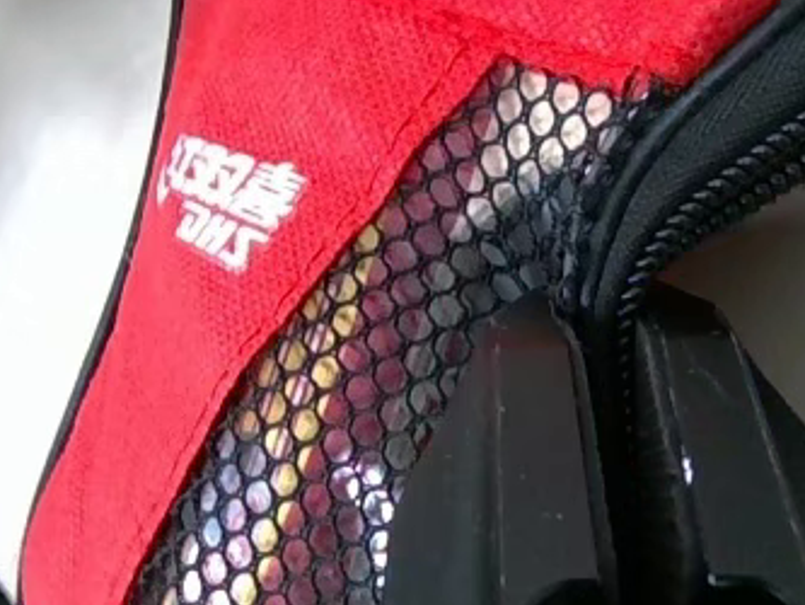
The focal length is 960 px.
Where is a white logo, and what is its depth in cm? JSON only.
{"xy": [238, 197], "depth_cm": 12.0}
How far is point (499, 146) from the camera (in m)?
0.099
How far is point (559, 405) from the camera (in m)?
0.071
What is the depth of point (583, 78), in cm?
9.3
